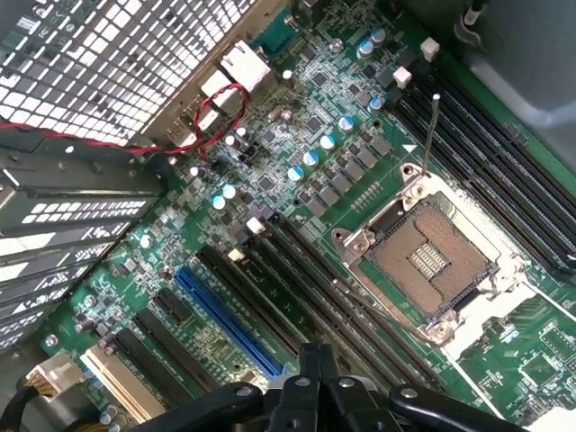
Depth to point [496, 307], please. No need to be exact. About 0.20 m.
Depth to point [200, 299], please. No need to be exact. About 0.22 m.
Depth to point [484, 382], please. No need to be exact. About 0.21 m.
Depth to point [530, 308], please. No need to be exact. About 0.21 m.
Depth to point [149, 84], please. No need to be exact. About 0.17 m.
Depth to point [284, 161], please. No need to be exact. About 0.22 m.
